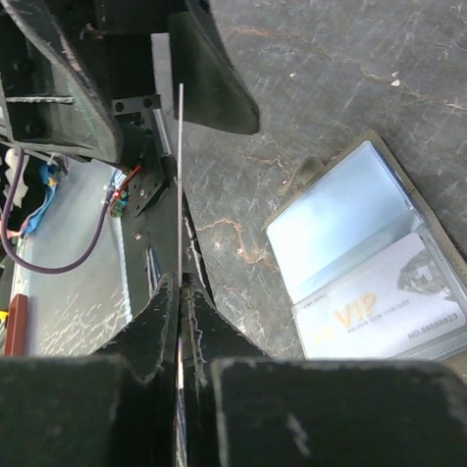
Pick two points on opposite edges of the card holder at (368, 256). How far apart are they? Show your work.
Physical size: about 10.1 cm
Opposite edges: (301, 340), (448, 237)
Size in pixels = sqrt((448 - 301)^2 + (340 - 237)^2) = 179 px
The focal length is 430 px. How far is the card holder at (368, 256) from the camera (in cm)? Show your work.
Distance from the camera = focal length * physical size / size in pixels = 430 * 10.1 / 179 = 24.3 cm
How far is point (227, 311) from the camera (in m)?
0.34
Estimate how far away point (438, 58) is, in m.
0.26
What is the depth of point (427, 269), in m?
0.21
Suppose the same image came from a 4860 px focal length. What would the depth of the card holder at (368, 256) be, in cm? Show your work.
Distance from the camera = focal length * physical size / size in pixels = 4860 * 10.1 / 179 = 274.2 cm
